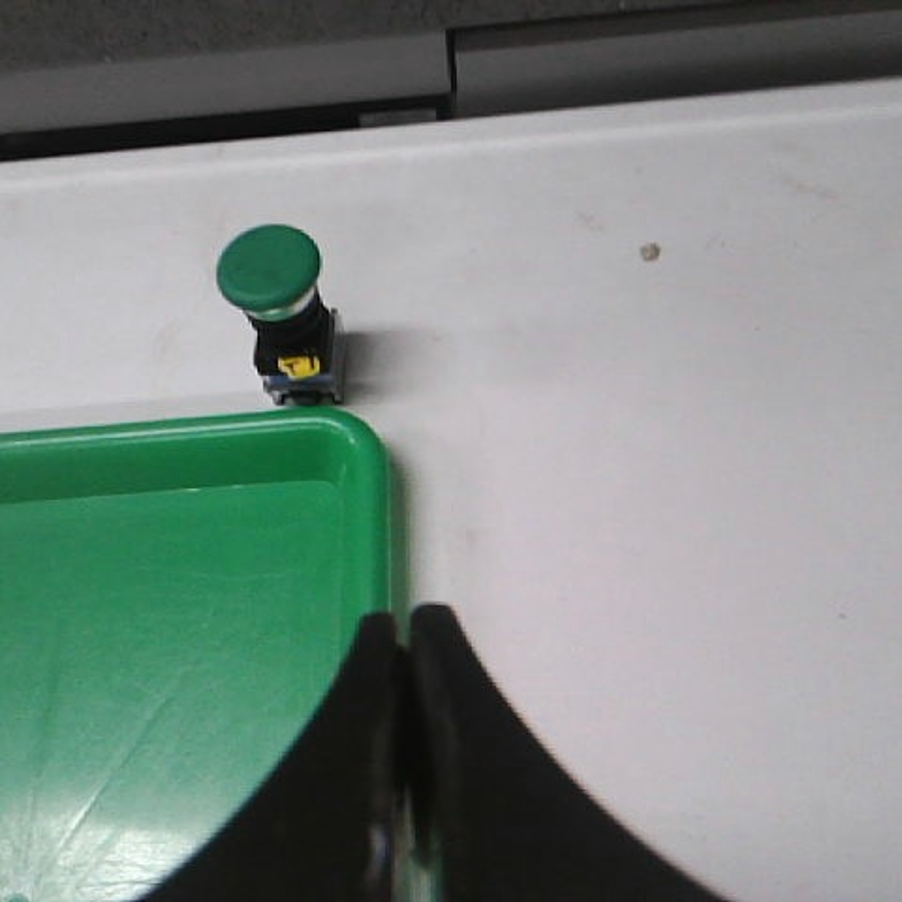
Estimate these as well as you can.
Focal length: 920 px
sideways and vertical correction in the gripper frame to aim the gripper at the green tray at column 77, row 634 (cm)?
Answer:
12.5 left; 12.4 down
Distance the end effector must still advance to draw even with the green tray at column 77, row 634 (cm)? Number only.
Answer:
20.5
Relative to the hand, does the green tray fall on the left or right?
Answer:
left
